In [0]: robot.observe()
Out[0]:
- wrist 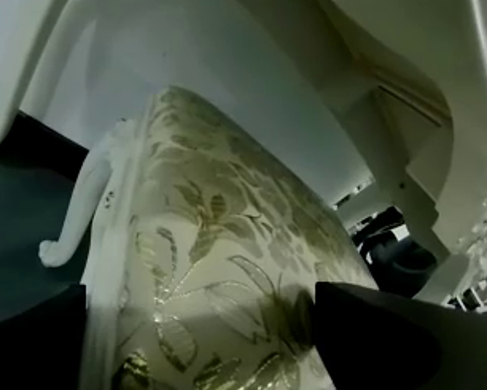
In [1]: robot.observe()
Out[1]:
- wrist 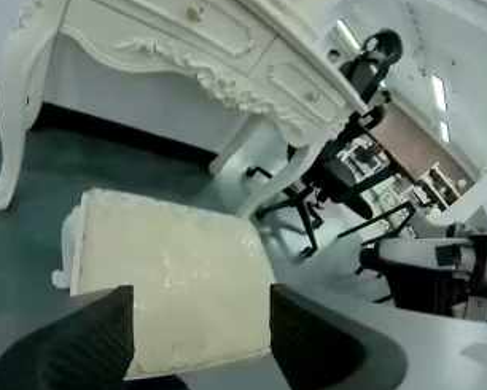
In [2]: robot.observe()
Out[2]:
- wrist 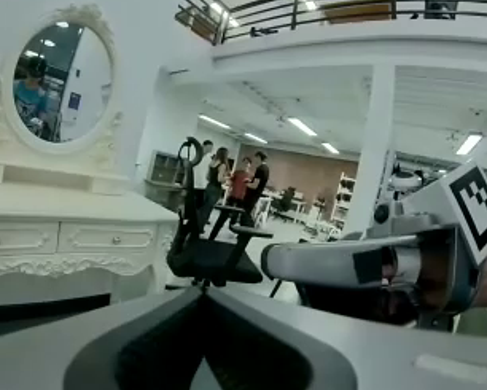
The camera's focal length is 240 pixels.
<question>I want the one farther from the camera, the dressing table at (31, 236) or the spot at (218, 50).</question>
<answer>The spot at (218, 50)</answer>
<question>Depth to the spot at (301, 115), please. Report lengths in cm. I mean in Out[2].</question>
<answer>476.8 cm</answer>
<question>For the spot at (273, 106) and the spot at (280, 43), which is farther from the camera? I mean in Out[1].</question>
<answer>The spot at (273, 106)</answer>
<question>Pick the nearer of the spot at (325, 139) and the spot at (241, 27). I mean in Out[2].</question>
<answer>The spot at (241, 27)</answer>
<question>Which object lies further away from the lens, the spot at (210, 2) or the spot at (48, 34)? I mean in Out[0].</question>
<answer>The spot at (210, 2)</answer>
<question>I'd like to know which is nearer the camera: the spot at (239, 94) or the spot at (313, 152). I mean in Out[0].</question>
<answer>The spot at (239, 94)</answer>
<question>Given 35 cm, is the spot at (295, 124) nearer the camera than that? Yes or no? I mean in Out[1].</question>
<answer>No</answer>
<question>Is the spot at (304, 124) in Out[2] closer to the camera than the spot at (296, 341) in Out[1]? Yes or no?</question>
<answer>No</answer>
